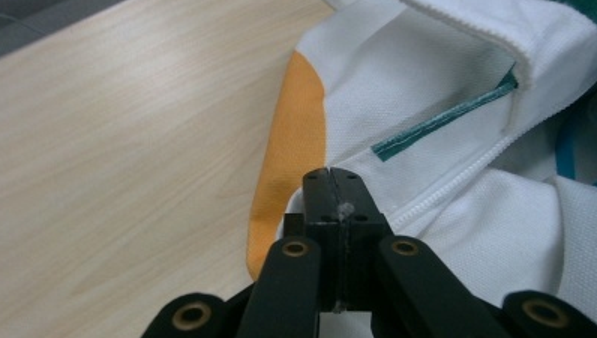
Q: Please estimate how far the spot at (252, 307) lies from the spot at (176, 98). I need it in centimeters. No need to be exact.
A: Around 17 centimeters.
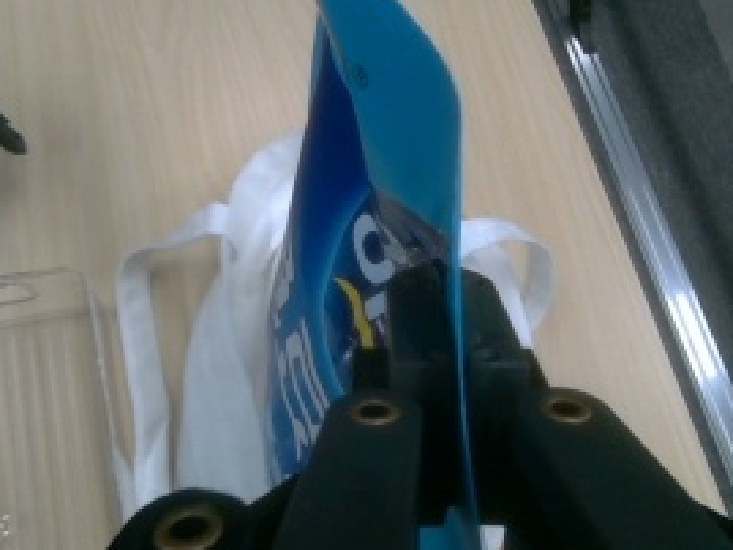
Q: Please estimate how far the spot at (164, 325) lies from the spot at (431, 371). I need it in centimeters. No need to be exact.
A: Around 37 centimeters.
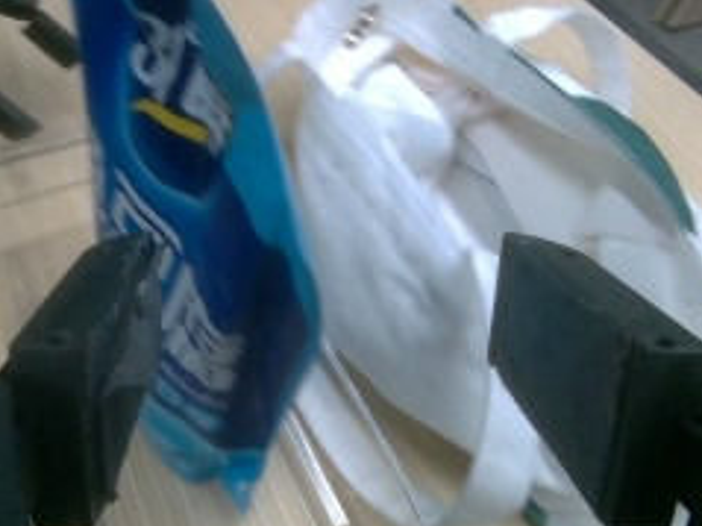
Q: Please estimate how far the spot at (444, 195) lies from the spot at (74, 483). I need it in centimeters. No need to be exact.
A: Around 38 centimeters.
